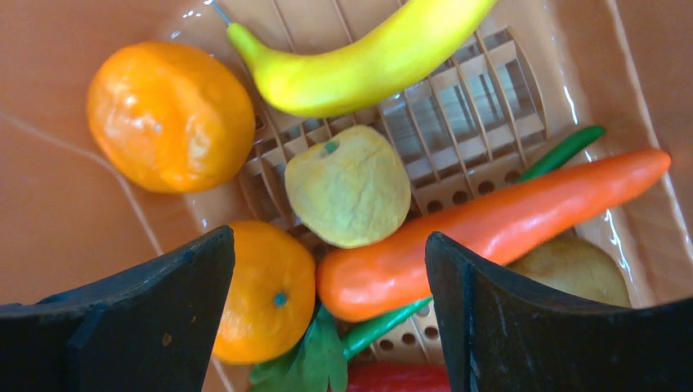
<question>From fingertips to the carrot at column 491, row 229, what's the distance, in centimetres? Tell me briefly.</question>
<answer>Something like 7.7 centimeters.</answer>
<question>teleop check: sideways distance from claw to the pale yellow apple-like fruit at column 347, row 196, in centimetres? Tell me briefly.</question>
<answer>Maybe 0.8 centimeters to the right.</answer>
<question>Horizontally speaking, is the banana at column 368, row 57 right of the tool tip? Answer yes or no.</question>
<answer>yes</answer>
